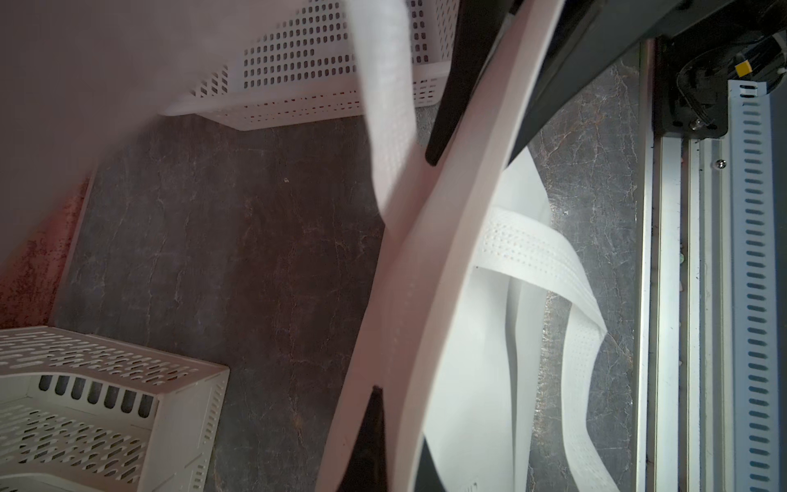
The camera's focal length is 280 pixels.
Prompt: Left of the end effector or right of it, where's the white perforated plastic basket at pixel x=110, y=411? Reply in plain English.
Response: In the photo, the white perforated plastic basket at pixel x=110, y=411 is found to the left of the gripper.

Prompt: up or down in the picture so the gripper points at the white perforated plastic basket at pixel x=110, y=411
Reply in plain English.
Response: In this camera frame, the fingers aim at the white perforated plastic basket at pixel x=110, y=411 once they move down.

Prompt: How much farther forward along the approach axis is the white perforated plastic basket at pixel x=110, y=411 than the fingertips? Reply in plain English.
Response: In the gripper's forward direction, the gap from the tips to the white perforated plastic basket at pixel x=110, y=411 measures 14.9 centimetres.

